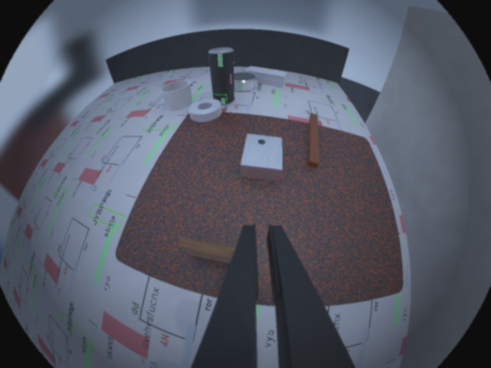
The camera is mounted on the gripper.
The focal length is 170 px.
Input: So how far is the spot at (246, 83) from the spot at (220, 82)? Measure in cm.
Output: 10.4 centimeters.
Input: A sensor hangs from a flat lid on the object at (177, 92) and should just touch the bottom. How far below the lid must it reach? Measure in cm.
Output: 5.2 centimeters.
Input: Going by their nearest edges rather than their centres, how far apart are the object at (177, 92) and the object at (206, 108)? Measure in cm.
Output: 3.0 centimeters.
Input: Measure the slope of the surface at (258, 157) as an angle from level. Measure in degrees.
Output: 0 degrees.
